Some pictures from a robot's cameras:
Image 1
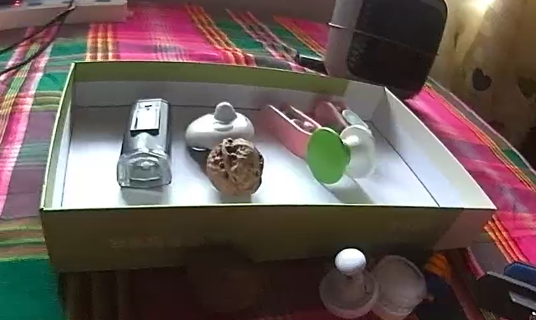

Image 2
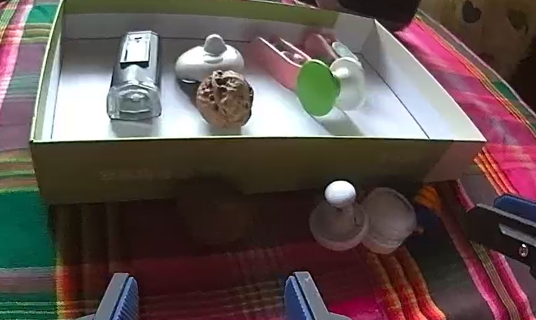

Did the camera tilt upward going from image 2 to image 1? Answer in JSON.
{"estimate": "yes"}
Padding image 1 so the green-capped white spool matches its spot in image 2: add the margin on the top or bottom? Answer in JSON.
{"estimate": "bottom"}
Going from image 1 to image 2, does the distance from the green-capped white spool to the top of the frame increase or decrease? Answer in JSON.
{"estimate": "decrease"}
